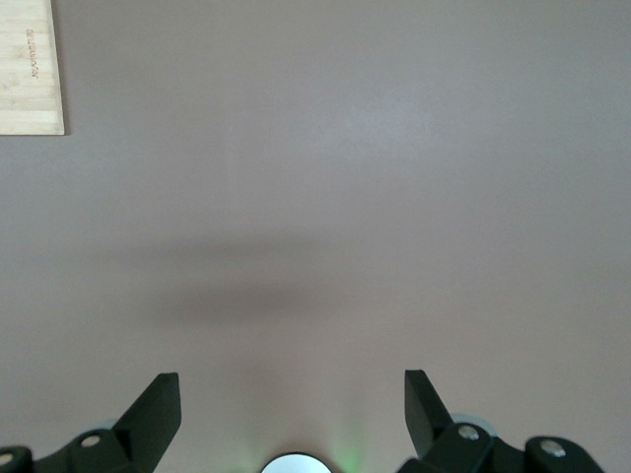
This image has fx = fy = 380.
| range to pixel (117, 326) | 0.668 m |
| estimated 3D distance, pixel (604, 119) to pixel (221, 404) | 0.802 m |
| depth at pixel (195, 321) | 0.665 m |
| viewer distance to pixel (604, 119) | 0.596 m |
| pixel (87, 300) to pixel (117, 326) dist | 0.070 m |
| measured depth of pixel (522, 145) | 0.605 m |
| dist pixel (195, 321) to pixel (304, 229) | 0.251 m |
